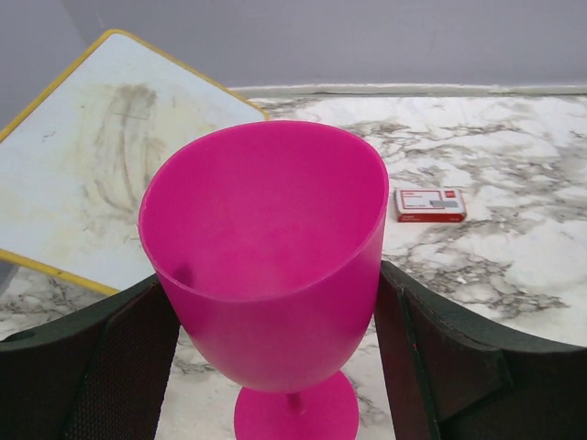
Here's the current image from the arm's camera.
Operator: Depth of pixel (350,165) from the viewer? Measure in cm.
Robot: approx. 13.4 centimetres
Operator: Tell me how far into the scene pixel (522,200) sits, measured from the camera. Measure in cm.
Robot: approx. 39.7 centimetres
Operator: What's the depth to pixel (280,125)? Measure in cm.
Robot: approx. 14.1 centimetres
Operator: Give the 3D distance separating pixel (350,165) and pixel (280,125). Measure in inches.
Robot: approx. 1.3 inches
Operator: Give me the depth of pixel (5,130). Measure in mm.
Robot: approx. 296 millimetres
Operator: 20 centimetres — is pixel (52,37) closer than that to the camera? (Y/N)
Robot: N
